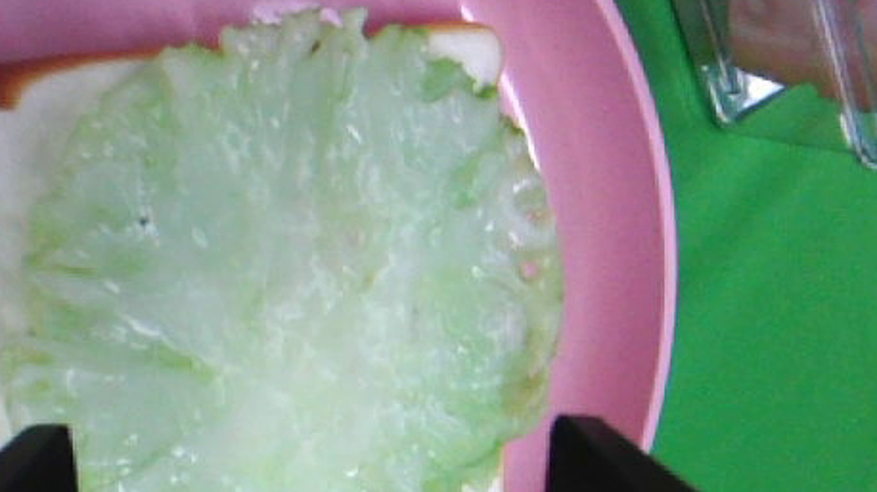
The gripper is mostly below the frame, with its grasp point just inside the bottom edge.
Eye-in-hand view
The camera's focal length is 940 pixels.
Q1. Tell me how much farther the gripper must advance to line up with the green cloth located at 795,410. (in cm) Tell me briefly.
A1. That'd be 14.0 centimeters.

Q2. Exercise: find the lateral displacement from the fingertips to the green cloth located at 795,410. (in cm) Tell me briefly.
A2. Roughly 14.5 centimeters right.

